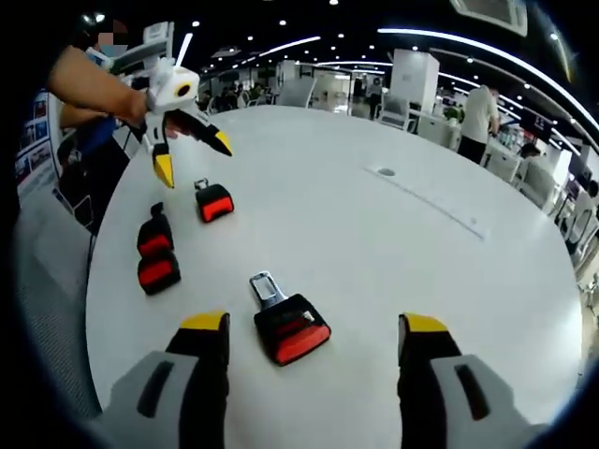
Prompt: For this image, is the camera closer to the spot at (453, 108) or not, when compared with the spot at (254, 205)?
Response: No

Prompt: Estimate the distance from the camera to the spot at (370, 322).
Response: 0.159 meters

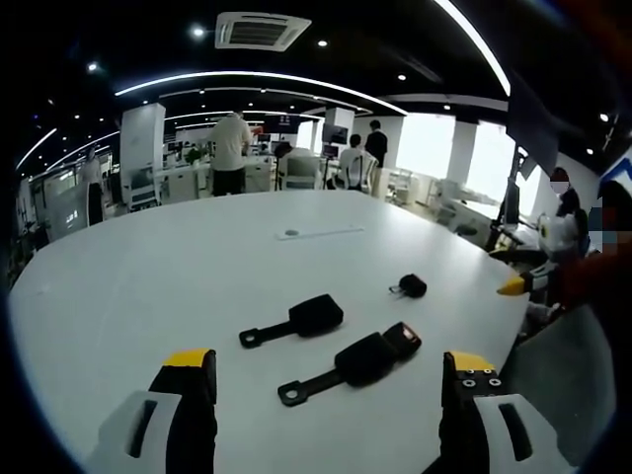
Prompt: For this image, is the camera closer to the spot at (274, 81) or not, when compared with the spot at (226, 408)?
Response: No

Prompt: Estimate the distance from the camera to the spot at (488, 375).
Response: 0.061 meters

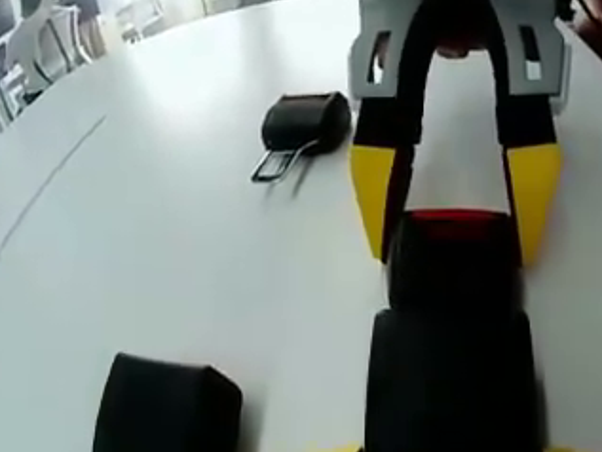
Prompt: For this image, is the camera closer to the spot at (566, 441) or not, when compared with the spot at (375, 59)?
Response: Yes

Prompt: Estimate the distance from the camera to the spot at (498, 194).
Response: 0.190 meters

